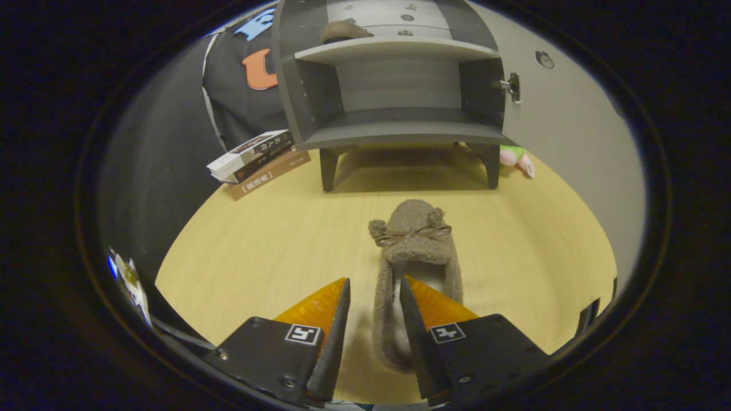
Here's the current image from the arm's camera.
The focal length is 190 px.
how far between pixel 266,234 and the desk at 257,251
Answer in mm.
Approximately 45mm.

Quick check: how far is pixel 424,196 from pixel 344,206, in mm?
roughly 151mm

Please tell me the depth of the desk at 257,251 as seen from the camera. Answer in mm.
Close to 259mm.

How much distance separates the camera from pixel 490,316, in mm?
I'd say 68mm.

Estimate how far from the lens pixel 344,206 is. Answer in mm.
Its depth is about 338mm.

